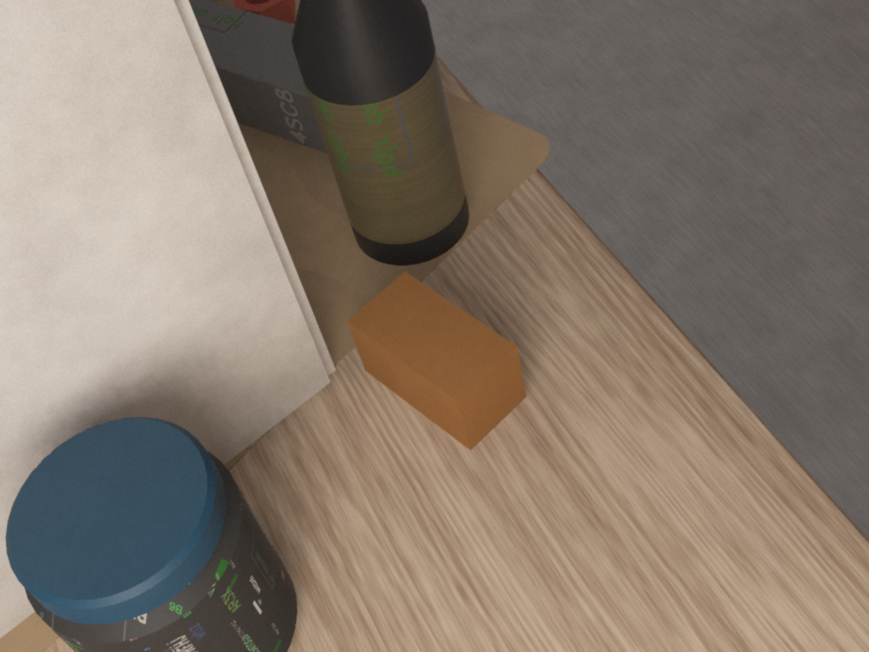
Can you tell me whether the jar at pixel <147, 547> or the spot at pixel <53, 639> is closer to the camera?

jar at pixel <147, 547>

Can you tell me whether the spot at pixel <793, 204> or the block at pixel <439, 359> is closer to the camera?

block at pixel <439, 359>

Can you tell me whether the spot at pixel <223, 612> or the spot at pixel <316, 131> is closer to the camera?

spot at pixel <223, 612>

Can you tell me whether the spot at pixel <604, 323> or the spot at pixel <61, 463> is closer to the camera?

spot at pixel <61, 463>

